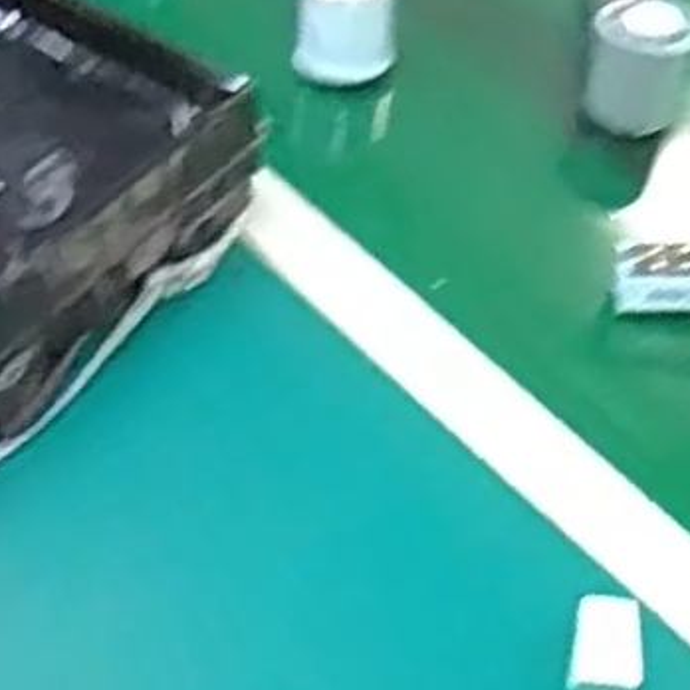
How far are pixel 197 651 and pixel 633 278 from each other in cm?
29.2

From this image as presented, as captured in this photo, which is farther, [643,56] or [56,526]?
[643,56]

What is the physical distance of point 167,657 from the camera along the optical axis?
63.2 cm

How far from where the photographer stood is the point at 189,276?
2.406ft

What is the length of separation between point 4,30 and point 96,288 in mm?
194

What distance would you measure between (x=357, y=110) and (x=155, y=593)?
0.37m

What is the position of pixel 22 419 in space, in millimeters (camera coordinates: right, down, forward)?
(-151, 35, 668)

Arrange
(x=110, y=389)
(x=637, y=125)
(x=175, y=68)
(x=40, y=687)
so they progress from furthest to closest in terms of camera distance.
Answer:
(x=637, y=125) > (x=175, y=68) > (x=110, y=389) > (x=40, y=687)

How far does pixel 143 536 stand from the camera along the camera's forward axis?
2.153ft

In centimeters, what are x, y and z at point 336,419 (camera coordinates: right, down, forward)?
(-0.4, 3.5, 68.0)

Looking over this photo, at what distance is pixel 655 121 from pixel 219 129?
280 mm

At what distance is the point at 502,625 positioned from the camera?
24.70 inches

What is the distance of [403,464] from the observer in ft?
2.19

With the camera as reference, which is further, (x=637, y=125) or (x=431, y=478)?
(x=637, y=125)

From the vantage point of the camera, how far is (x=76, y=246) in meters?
0.66

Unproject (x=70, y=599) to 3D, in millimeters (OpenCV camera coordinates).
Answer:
(-123, 114, 643)

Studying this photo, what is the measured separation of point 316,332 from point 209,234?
84mm

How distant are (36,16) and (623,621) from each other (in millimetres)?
453

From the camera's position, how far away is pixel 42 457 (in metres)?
0.67

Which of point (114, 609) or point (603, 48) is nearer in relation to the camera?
point (114, 609)

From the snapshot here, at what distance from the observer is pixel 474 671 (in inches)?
24.37

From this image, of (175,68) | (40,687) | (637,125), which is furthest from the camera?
(637,125)

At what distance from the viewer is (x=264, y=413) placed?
2.236 feet
